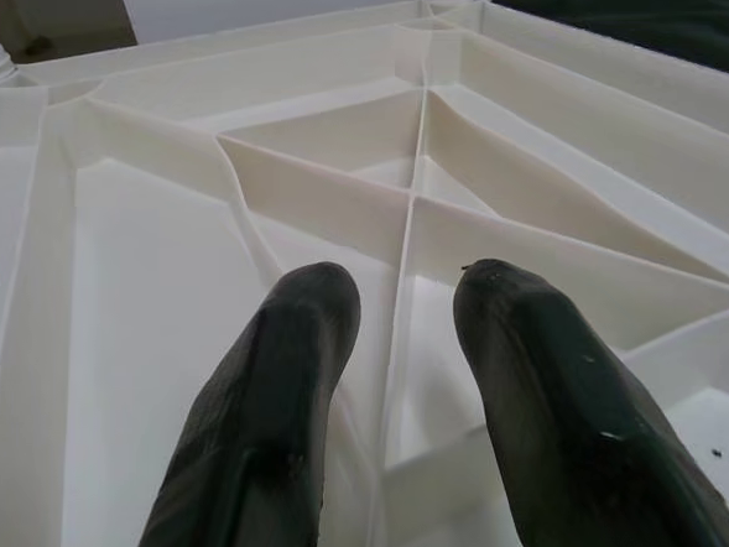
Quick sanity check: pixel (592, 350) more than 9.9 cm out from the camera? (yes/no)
no
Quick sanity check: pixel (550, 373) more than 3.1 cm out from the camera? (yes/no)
yes
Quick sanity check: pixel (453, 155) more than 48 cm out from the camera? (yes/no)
no
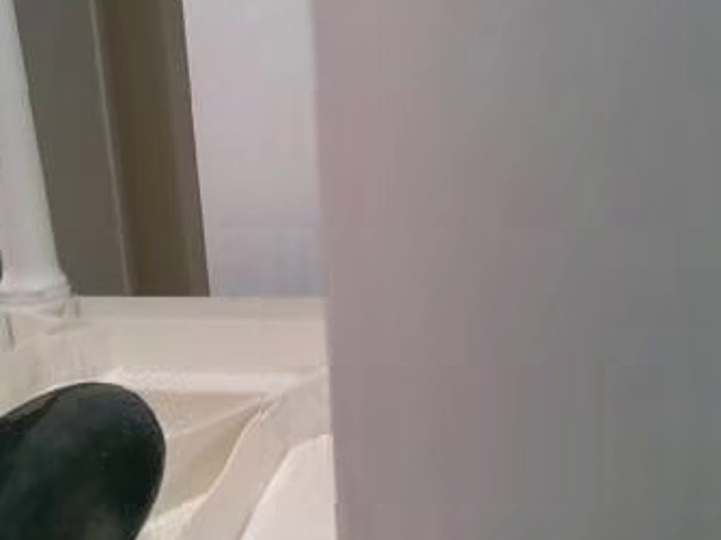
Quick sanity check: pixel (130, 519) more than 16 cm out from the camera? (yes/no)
no
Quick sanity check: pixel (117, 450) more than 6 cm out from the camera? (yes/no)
yes
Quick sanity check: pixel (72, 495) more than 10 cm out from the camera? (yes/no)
no
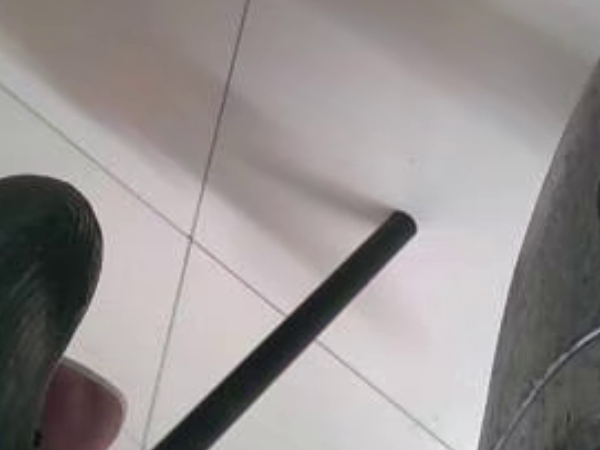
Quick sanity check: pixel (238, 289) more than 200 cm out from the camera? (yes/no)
no
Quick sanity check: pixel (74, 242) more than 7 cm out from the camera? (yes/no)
yes
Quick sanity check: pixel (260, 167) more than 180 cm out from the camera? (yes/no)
no
